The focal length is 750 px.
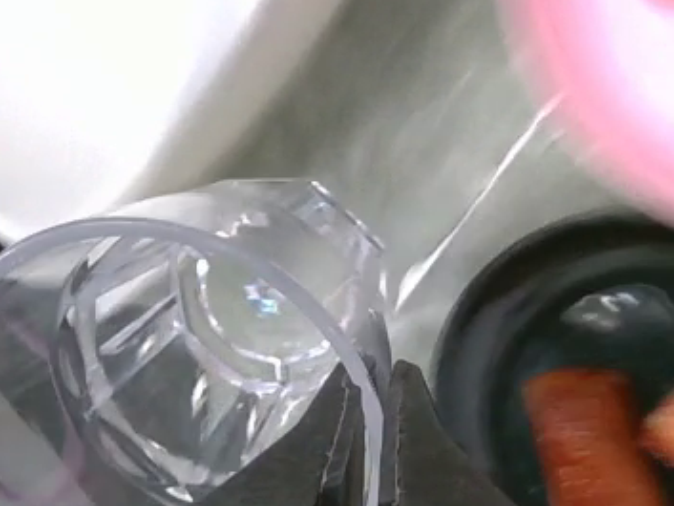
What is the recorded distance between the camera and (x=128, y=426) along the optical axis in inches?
6.60

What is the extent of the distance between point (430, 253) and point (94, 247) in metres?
0.176

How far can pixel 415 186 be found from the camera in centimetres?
30.6

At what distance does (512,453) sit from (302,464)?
0.205 metres

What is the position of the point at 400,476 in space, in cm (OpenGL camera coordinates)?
(0.7, -2.6, -8.6)

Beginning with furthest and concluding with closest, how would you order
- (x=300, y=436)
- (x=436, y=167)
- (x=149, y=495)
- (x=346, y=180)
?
(x=346, y=180) > (x=436, y=167) > (x=149, y=495) > (x=300, y=436)

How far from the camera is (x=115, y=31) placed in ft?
1.301

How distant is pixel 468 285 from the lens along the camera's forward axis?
276 millimetres

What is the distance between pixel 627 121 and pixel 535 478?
0.133 m

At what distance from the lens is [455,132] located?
295 millimetres

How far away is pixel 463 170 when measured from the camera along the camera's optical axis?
294 mm

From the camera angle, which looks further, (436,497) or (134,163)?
(134,163)

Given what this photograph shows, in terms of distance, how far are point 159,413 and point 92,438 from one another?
15mm

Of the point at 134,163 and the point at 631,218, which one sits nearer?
the point at 631,218

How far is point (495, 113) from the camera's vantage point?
285 millimetres

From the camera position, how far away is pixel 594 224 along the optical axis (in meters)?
0.247

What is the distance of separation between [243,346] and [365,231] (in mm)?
155

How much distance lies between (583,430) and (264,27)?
0.569 feet

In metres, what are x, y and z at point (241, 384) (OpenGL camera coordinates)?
(-0.022, -0.030, -0.174)

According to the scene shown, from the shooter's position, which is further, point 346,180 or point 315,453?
point 346,180

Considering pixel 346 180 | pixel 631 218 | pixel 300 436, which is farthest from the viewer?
pixel 346 180

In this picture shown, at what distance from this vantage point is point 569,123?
26.9 cm

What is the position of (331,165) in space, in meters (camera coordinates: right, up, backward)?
(-0.002, 0.038, -0.328)
